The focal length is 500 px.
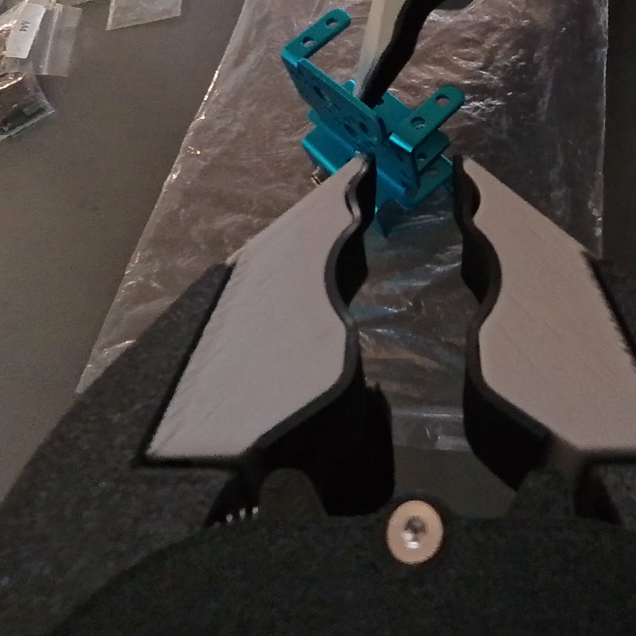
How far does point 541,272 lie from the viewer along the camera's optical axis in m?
0.085

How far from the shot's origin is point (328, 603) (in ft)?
0.178

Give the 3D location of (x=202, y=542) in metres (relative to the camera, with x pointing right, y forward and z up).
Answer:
(-0.010, 0.060, -0.021)

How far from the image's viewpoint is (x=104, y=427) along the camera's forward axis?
0.077m

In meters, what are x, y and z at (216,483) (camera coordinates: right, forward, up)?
(-0.010, 0.069, -0.018)

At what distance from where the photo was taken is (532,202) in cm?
17.1

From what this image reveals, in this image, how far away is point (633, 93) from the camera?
6.61 inches

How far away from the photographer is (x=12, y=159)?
0.810ft

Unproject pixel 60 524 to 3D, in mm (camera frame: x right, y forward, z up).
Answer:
(-27, 69, -21)

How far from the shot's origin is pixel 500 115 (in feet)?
0.601

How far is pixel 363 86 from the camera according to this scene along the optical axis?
14.8 centimetres

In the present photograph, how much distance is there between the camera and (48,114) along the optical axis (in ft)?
0.815
